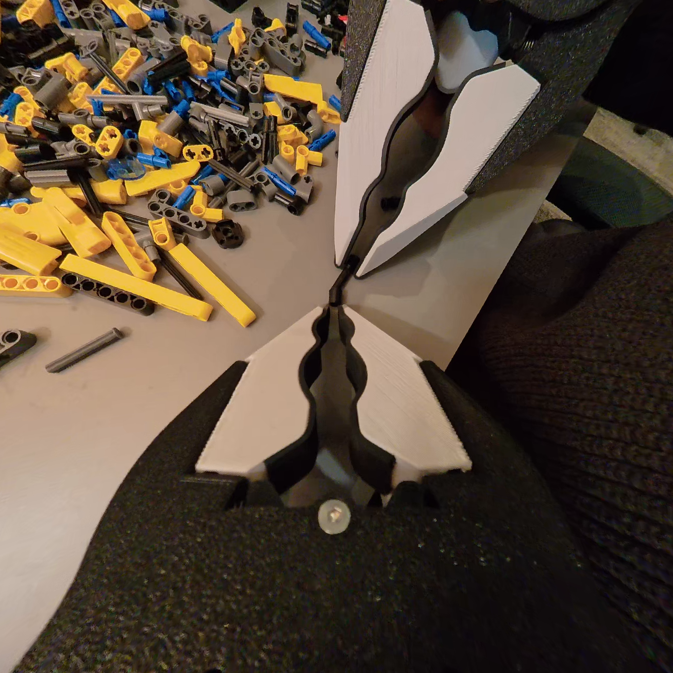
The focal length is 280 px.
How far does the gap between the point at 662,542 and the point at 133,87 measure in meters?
0.292

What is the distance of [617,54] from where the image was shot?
0.185 m

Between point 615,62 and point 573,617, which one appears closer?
point 573,617

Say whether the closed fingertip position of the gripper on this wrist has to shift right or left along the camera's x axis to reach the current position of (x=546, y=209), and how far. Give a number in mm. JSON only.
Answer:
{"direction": "right", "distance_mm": 267}

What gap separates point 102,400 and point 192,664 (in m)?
0.128

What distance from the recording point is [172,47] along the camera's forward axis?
0.166 metres

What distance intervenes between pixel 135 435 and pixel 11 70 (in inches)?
8.04

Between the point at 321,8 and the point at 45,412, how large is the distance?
1.002ft

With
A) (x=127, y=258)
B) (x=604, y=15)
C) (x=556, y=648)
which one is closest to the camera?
(x=556, y=648)

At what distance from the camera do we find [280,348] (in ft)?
0.333

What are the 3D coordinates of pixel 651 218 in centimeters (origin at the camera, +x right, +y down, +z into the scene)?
(33.2, -12.4, 29.8)

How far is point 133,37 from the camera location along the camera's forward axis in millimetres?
171

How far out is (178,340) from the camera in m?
0.140

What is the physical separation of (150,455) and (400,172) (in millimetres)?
203

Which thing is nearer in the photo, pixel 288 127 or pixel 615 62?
pixel 288 127

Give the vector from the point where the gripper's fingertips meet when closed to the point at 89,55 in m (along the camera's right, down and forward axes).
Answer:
(-0.138, -0.143, 0.005)

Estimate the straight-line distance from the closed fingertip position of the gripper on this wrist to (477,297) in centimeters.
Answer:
9.0

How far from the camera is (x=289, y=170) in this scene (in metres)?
0.165

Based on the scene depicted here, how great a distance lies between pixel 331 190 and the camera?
0.577 feet

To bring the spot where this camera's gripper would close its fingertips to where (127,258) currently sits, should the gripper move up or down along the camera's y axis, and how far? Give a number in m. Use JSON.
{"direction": "up", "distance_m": 0.024}

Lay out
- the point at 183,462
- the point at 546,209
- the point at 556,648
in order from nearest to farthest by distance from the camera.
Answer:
the point at 556,648 → the point at 183,462 → the point at 546,209

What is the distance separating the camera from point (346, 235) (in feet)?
0.474

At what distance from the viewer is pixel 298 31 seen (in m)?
0.204

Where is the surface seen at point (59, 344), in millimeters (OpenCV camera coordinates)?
(-128, 3, 131)

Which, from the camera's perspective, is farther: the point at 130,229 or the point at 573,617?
the point at 130,229

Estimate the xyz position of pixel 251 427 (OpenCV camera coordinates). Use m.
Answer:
(-0.022, 0.024, 0.073)

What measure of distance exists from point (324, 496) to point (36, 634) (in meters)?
0.117
